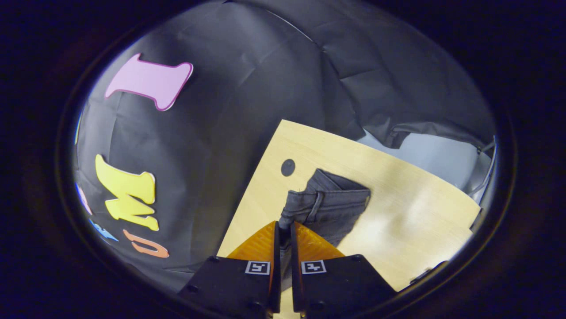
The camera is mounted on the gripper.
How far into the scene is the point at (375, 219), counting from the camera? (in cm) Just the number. 20.3
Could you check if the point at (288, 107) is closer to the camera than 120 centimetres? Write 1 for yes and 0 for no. 1
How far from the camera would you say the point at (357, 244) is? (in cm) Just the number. 20.8
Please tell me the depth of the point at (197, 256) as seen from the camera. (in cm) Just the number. 52.6
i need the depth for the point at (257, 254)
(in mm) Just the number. 74
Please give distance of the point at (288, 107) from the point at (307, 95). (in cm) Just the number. 10.0
